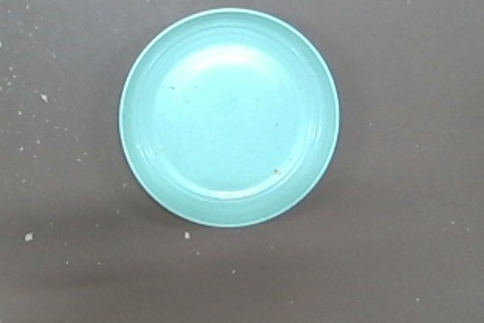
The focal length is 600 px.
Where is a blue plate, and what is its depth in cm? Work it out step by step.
Position in the image: (231, 99)
Opposite edges: (119, 117), (337, 117)
Size in pixels = 337 − 119 = 218 px
Physical size ≈ 19.7 cm
Depth = focal length × physical size ÷ size in pixels = 600 × 19.7 ÷ 218 = 54.2 cm
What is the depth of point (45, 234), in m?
0.574
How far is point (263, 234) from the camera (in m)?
0.577
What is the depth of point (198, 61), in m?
0.551
